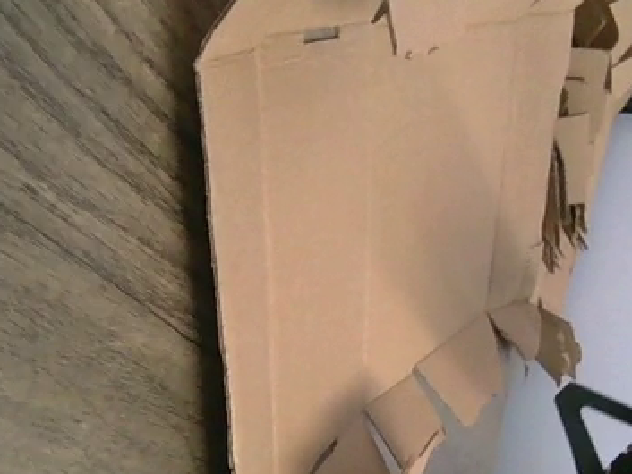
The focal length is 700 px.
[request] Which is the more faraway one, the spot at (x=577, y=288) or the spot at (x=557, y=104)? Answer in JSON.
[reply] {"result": "spot at (x=577, y=288)"}
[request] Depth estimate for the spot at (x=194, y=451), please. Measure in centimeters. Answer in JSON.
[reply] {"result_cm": 20.9}
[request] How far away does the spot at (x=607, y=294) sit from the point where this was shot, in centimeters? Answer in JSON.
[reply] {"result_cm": 86.5}
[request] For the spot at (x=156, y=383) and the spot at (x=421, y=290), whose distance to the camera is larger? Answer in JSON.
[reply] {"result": "spot at (x=421, y=290)"}
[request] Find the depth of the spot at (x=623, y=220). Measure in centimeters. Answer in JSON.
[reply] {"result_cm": 89.7}
